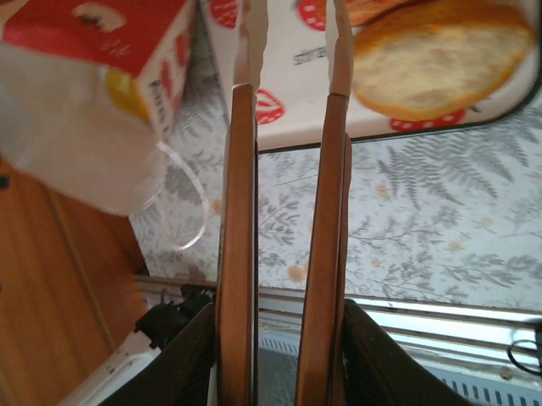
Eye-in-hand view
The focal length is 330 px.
Quick check: how far is the surface at (330,282) from the surface at (169,326) in mm? Roughly is fine.
Answer:
533 mm
closer one? the surface at (470,13) / the surface at (442,277)
Answer:
the surface at (470,13)
Estimate how far from the lens the surface at (330,282) is. Give it in mm. Roughly is fine.
Answer:
83 mm
